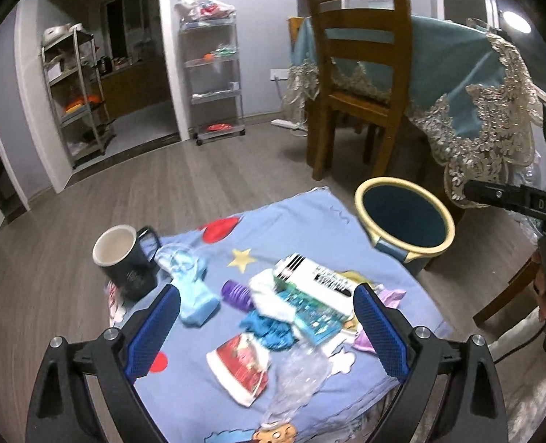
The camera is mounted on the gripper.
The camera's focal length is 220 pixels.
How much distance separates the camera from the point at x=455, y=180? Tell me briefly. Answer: 432mm or so.
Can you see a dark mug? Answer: Yes
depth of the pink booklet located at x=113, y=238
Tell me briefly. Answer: I can't spot any pink booklet.
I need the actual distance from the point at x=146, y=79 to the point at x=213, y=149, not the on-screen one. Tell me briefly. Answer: The distance is about 2280mm.
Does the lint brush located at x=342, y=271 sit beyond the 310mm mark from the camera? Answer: I can't spot any lint brush.
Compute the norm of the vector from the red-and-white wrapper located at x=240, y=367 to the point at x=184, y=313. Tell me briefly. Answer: ~112mm
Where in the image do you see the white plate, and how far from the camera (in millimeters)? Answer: I can't tell, because I don't see any white plate.
